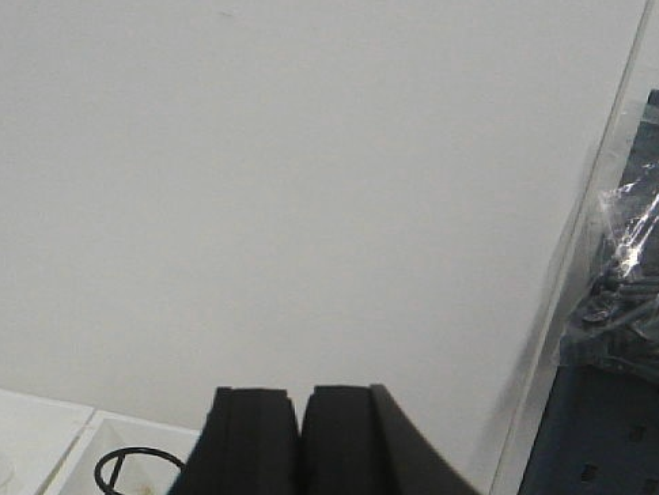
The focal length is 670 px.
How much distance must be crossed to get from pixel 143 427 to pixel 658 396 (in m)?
0.538

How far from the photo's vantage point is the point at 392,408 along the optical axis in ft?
0.363

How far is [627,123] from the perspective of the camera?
0.684m

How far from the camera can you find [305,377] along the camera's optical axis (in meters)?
0.749

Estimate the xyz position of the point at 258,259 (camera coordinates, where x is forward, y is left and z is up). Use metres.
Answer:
(0.720, 0.076, -0.013)

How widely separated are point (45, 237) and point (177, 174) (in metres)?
0.159

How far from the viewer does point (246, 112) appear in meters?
0.690

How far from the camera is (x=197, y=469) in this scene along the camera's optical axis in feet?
0.298

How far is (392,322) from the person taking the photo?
739mm

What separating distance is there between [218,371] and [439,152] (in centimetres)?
33.9

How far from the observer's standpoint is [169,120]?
0.689 meters

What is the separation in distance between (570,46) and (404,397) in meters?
0.404

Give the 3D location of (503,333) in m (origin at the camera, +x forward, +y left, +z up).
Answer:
(0.745, -0.189, -0.095)

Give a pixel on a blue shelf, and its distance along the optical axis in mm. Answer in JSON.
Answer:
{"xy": [625, 456], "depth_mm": 744}

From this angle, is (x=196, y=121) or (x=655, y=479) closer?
(x=196, y=121)

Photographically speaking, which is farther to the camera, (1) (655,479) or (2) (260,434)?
(1) (655,479)

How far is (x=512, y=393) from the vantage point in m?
0.758

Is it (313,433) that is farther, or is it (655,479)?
(655,479)
